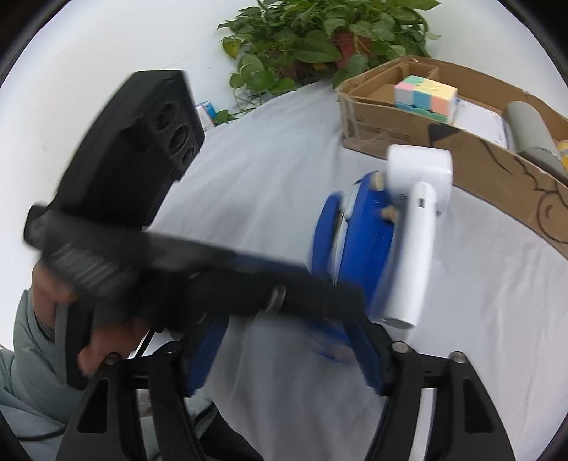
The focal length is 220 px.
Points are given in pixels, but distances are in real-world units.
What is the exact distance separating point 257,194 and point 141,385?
24.7 centimetres

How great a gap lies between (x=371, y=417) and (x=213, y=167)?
411 mm

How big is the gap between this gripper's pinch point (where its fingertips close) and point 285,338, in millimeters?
48

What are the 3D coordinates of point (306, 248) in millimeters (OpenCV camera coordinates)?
(21, 1, 203)

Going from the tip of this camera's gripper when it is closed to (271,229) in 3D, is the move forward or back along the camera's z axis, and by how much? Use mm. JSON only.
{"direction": "forward", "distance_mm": 103}

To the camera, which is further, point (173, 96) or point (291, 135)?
point (291, 135)

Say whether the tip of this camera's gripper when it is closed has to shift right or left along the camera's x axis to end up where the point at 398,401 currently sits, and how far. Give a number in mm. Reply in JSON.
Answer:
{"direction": "right", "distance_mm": 34}

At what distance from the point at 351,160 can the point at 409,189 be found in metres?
0.116

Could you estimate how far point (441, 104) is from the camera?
0.424 ft

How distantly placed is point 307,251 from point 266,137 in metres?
0.261

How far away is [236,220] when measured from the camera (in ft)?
0.853

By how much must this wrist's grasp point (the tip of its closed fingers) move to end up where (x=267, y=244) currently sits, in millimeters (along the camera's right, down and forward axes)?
(-18, -39, 93)

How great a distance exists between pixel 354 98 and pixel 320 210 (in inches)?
5.88

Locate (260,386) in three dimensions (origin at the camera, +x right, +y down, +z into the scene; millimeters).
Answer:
(-18, 109, 145)

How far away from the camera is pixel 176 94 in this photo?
0.242ft

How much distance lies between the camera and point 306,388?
0.135 m

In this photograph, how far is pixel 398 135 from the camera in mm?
189

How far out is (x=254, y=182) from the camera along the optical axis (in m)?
0.290

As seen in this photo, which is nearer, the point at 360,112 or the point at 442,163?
the point at 442,163

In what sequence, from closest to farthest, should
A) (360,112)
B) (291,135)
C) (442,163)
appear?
(442,163), (360,112), (291,135)

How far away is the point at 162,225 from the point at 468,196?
42.9 cm

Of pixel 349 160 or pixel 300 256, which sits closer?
pixel 300 256

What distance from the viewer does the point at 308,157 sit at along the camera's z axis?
0.921 feet

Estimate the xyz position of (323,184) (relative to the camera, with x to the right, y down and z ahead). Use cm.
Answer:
(4.7, -7.2, 24.2)

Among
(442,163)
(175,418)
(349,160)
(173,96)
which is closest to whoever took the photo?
(175,418)

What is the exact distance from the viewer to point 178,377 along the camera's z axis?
6.3 centimetres

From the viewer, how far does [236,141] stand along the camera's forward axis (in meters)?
0.394
